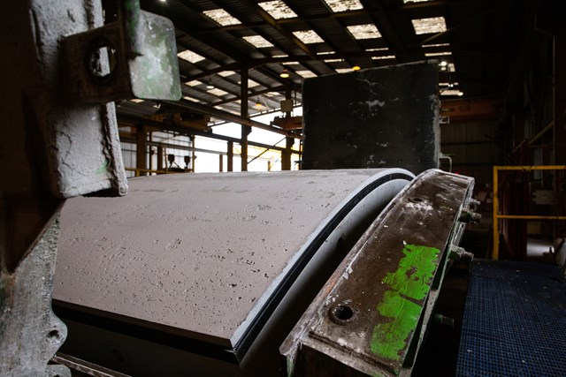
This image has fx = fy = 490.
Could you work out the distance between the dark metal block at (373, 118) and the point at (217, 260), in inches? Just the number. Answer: 96.5
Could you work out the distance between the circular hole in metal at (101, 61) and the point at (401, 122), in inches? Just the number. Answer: 112.1
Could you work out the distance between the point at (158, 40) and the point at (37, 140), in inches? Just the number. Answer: 11.3
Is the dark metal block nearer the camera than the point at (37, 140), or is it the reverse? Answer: point at (37, 140)
